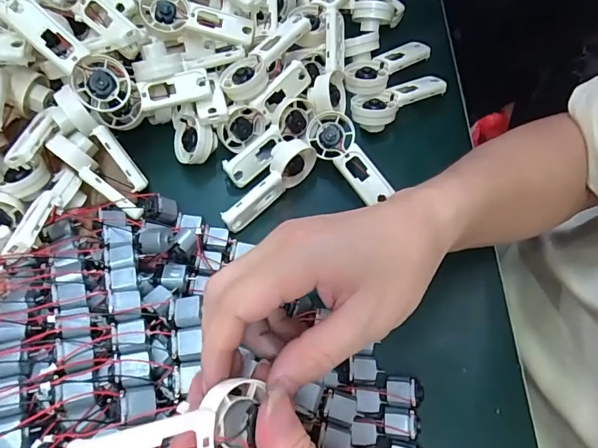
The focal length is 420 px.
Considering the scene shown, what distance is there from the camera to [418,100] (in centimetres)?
37.8

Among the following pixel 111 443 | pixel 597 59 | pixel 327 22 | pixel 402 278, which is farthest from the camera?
pixel 597 59

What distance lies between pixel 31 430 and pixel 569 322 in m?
0.38

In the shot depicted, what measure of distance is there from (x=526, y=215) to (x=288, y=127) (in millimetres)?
192

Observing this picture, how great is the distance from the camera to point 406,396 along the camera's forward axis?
0.922 ft

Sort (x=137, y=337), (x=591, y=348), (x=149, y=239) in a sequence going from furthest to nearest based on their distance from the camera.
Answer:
(x=591, y=348) → (x=149, y=239) → (x=137, y=337)

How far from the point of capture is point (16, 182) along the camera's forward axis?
0.30 meters

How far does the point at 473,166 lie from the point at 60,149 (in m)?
0.30

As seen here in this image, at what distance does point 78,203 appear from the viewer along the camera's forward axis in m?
0.31

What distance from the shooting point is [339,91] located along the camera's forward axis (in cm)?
36.6

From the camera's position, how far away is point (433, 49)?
404 millimetres

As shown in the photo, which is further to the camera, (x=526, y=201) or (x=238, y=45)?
(x=238, y=45)

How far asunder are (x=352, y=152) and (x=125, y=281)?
201 millimetres

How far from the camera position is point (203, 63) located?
0.34 m

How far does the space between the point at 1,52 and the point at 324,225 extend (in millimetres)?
261

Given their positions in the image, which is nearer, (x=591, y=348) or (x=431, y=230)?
(x=431, y=230)

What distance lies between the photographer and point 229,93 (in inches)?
13.41

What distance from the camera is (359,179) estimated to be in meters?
0.34

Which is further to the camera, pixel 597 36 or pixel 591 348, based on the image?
pixel 597 36

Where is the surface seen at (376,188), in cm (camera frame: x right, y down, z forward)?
(6.2, -2.9, 34.3)

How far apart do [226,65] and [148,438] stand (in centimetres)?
29.4

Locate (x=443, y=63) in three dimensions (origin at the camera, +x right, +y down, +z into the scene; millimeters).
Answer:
(136, -151, 401)

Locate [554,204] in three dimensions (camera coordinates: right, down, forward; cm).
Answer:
(17.8, -1.4, 30.3)
